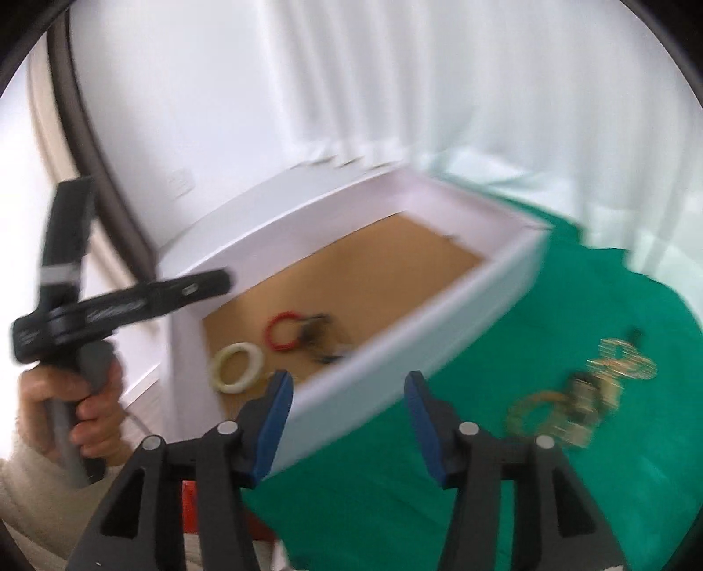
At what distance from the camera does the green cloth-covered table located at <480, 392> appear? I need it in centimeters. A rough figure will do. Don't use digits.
twenty-six centimetres
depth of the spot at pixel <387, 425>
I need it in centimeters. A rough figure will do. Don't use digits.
twenty-five centimetres
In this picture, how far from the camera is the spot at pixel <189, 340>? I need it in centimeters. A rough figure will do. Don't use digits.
thirty-two centimetres
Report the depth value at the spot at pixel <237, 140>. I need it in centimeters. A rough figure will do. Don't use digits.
seventy-seven centimetres
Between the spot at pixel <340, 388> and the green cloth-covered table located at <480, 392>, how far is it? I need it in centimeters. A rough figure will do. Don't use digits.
seventeen centimetres
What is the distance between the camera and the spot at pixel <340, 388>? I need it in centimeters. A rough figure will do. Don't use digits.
nineteen centimetres
